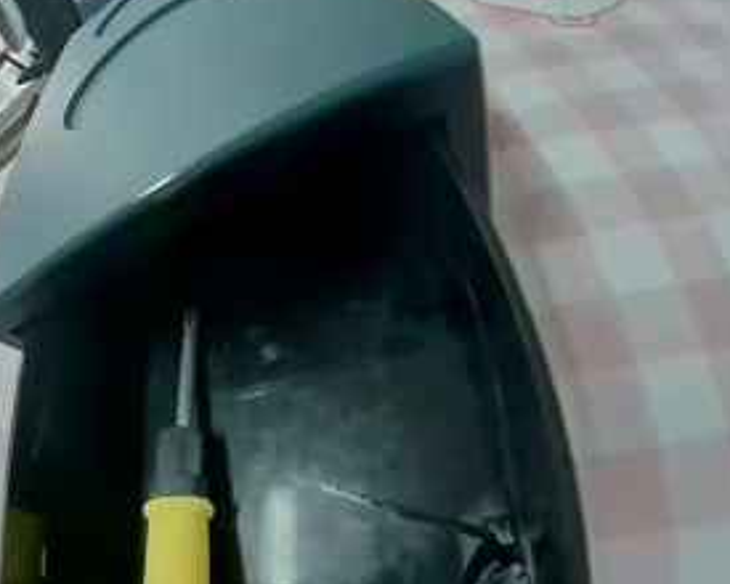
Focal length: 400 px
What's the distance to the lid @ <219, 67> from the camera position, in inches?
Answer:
About 4.1 in.
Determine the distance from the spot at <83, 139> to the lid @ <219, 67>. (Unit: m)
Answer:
About 0.052 m.
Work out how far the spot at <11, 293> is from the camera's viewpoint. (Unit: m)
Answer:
0.085 m, roughly.
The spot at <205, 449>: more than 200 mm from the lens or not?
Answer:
No.
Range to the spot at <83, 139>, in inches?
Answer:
About 4.5 in from the camera.
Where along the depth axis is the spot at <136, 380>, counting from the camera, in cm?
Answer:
11.5 cm from the camera.
